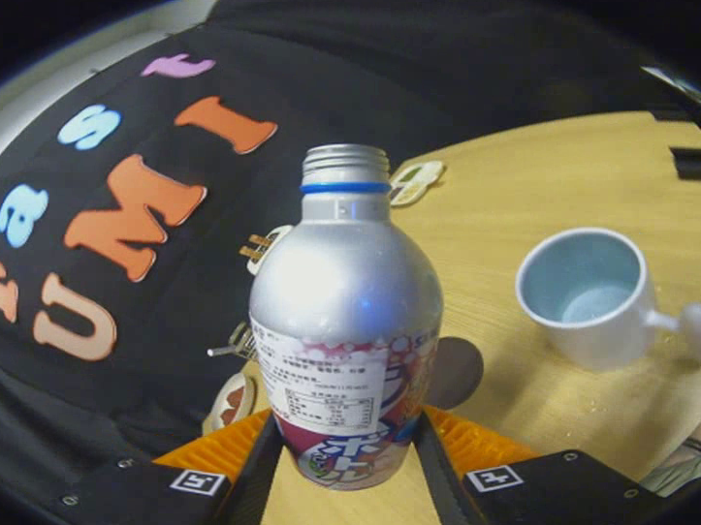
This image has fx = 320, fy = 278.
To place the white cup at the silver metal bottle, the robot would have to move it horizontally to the left in the image.
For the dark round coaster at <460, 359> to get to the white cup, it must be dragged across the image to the right.
